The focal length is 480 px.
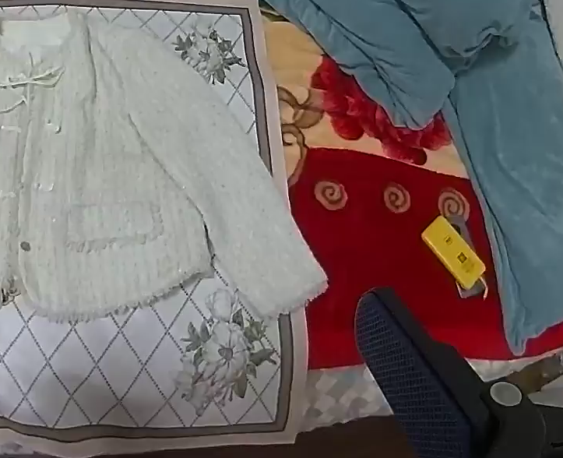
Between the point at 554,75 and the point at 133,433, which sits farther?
the point at 554,75

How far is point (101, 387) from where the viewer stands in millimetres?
681

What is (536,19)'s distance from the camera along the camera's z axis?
3.693ft

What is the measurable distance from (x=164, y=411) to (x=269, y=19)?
84.2cm

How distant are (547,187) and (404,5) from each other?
534 millimetres

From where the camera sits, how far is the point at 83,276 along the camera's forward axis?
0.707 meters

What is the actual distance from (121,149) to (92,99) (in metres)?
0.114

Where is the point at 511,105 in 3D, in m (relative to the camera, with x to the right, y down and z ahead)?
(0.584, -0.268, 1.069)

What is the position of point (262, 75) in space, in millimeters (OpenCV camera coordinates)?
(-33, -313, 961)

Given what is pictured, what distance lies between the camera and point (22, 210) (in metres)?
0.702

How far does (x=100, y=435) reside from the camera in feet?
2.195

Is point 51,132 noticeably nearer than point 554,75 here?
Yes

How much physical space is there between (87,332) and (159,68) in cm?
51.3

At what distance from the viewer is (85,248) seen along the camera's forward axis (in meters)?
0.723

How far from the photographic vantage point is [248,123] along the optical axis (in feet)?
2.997

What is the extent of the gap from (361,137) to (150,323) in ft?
1.874

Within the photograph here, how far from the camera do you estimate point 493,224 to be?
3.328 ft

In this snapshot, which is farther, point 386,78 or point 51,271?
point 386,78

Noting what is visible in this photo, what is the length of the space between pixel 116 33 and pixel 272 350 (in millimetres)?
670

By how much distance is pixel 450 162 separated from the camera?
1058mm

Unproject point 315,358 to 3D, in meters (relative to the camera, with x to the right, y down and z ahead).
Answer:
(0.067, 0.225, 0.819)
